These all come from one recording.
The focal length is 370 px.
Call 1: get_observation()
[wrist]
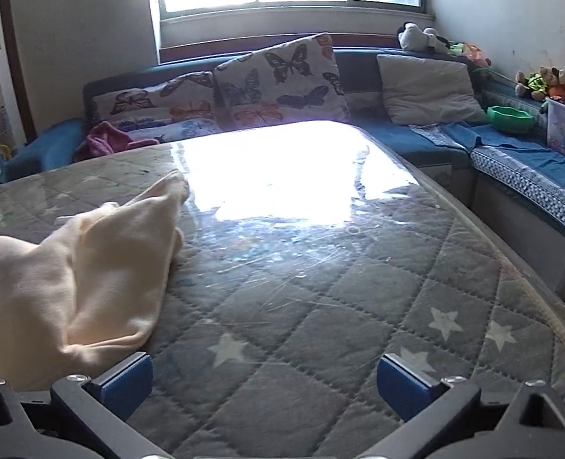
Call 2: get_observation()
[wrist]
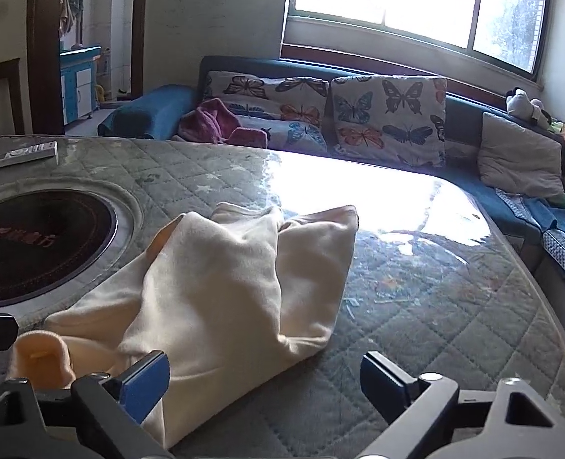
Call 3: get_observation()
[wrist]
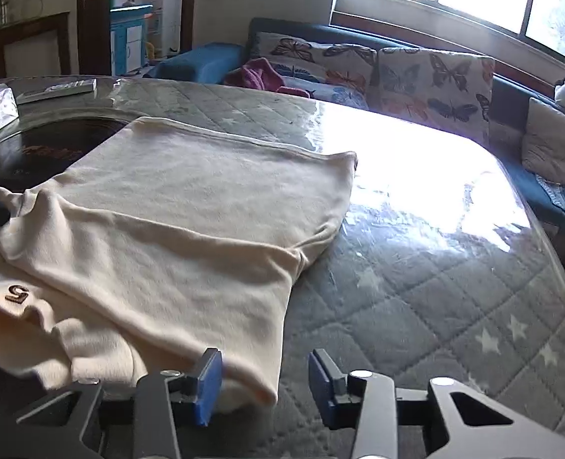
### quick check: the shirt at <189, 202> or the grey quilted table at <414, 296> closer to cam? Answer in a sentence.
Between the grey quilted table at <414, 296> and the shirt at <189, 202>, the nearer to the camera turns out to be the grey quilted table.

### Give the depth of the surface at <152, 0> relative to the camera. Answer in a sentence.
The distance from the camera to the surface at <152, 0> is 355.8 cm.

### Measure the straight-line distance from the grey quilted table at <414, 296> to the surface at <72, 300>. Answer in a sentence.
The 3D distance between the grey quilted table at <414, 296> and the surface at <72, 300> comes to 22.9 cm.

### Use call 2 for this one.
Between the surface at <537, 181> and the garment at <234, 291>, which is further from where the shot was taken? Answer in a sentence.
Of the two, the garment at <234, 291> and the surface at <537, 181>, the farther is the surface at <537, 181>.

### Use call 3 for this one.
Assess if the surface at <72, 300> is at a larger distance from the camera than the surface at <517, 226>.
Nope

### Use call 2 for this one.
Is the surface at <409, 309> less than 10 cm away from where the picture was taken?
Nope

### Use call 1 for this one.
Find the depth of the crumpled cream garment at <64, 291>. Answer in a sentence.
The crumpled cream garment at <64, 291> appears at a camera distance of 17.9 cm.

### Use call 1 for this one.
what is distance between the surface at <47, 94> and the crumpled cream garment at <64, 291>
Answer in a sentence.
Going straight from the surface at <47, 94> to the crumpled cream garment at <64, 291> covers 202.8 cm.

